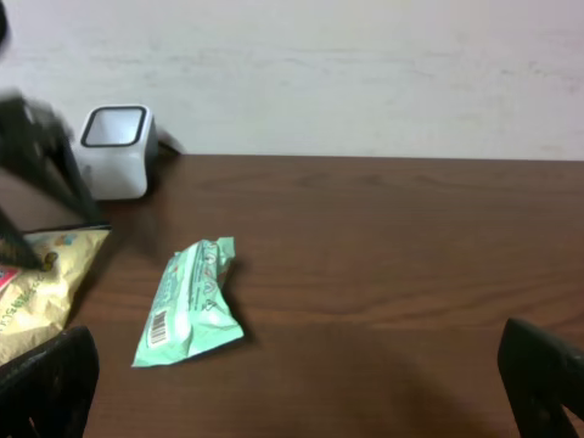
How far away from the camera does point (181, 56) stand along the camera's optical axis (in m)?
0.547

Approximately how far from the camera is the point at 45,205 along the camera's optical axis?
19.10 inches

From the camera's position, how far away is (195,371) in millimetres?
285

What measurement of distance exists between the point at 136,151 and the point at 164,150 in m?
0.155

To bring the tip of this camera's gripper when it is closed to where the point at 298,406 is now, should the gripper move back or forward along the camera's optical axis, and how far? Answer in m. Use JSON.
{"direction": "forward", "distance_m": 0.167}

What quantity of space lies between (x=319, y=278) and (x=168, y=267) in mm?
137

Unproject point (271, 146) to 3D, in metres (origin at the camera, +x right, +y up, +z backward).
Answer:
(-0.031, 0.113, -0.614)

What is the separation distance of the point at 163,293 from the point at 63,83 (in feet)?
1.420

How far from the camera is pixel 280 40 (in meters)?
0.533

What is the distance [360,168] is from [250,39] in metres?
0.236

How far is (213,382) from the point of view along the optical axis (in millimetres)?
277

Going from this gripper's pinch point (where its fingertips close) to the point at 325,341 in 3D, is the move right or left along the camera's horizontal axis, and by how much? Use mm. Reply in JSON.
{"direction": "right", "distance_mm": 27}

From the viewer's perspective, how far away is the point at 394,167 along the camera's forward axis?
0.584 meters

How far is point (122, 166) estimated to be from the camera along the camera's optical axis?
18.53 inches

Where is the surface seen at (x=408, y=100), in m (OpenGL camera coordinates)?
(0.168, 0.172, -0.570)

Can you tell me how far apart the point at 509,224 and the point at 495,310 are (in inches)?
6.11

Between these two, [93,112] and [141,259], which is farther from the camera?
[93,112]

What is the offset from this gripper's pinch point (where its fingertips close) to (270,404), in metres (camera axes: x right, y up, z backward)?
(-0.014, -0.089, -0.168)

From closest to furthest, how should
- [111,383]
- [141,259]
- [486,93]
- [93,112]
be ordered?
1. [111,383]
2. [141,259]
3. [93,112]
4. [486,93]

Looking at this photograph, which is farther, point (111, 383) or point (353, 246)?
point (353, 246)

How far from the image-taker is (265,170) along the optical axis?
0.571 m

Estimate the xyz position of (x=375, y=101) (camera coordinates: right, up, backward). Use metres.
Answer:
(0.121, 0.171, -0.572)

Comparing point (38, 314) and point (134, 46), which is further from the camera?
point (134, 46)

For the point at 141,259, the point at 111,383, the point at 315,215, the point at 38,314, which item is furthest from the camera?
the point at 315,215

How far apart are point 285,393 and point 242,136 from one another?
0.423 m

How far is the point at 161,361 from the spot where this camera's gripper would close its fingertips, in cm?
22.0

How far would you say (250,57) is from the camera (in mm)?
545
